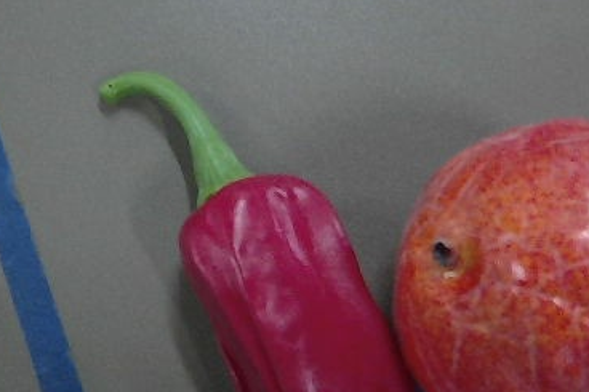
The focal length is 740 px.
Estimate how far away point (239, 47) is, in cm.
21.8
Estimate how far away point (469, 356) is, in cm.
14.6
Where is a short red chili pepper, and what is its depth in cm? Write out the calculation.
Location: (322, 381)
Edge pixels: (214, 326), (359, 267)
Span in pixels = sqrt((359 - 214)^2 + (326 - 267)^2) = 157 px
Physical span ≈ 3.7 cm
Depth = focal length * physical span / span in pixels = 740 * 3.7 / 157 = 17.4 cm
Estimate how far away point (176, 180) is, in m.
0.207
